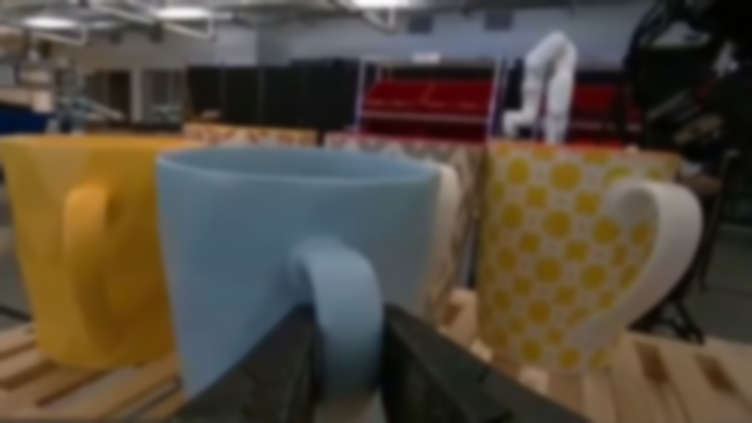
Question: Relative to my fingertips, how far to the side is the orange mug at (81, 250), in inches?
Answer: Left 3.5 inches

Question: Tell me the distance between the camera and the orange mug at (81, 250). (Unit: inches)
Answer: 6.6 inches

